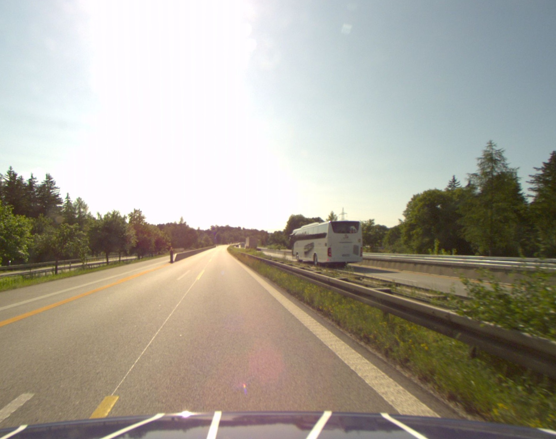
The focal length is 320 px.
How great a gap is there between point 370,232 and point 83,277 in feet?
59.0

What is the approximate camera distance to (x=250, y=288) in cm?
1227

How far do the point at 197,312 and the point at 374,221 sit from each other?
56.4 feet

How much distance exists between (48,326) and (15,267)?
40474 mm

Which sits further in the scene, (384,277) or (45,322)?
(384,277)

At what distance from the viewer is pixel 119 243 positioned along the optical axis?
30022mm

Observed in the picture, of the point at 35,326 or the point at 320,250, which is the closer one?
the point at 35,326

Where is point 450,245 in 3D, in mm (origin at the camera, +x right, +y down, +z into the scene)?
(34689, 5885, 75811)

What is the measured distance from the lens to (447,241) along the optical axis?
75096 millimetres

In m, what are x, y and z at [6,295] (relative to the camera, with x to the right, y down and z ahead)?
(-10.10, 2.76, 10.19)

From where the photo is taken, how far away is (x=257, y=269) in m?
19.2

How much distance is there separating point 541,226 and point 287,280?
77913 mm

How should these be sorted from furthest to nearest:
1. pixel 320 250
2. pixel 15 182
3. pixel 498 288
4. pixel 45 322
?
pixel 15 182, pixel 320 250, pixel 498 288, pixel 45 322

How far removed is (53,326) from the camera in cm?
608

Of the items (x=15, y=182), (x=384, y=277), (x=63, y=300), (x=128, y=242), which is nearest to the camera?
(x=63, y=300)

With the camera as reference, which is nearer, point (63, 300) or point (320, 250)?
point (63, 300)

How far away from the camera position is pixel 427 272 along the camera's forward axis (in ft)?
65.0

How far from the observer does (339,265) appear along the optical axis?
22.7 m

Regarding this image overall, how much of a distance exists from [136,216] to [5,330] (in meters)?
44.0

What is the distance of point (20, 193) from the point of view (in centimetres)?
5717

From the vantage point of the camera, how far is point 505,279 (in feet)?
49.6

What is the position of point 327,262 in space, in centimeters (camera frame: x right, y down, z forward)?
(325, 320, 2466)

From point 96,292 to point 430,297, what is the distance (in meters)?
12.0
